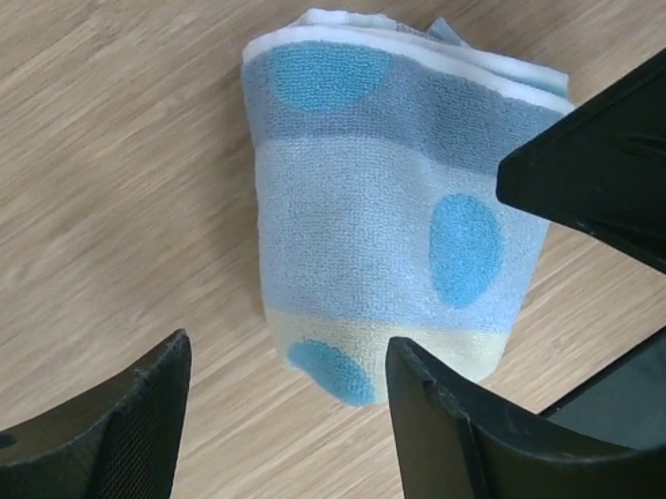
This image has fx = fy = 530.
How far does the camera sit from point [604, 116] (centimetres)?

~12 centimetres.

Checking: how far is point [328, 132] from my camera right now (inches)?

~7 inches.

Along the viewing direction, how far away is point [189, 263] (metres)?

~0.24 metres.

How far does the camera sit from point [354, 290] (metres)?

~0.19 metres.

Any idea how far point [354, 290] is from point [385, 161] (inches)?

~2 inches.

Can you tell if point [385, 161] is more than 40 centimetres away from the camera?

No.

